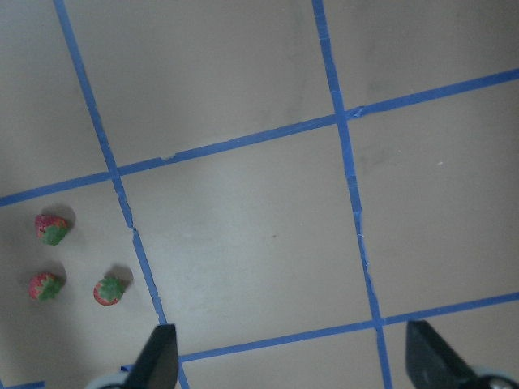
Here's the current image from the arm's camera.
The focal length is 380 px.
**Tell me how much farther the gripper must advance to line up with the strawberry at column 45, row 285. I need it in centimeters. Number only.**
24.6

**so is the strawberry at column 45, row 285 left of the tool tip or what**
yes

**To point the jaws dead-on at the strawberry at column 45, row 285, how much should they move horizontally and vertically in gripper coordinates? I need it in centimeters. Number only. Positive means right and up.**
(-25.2, -6.8)

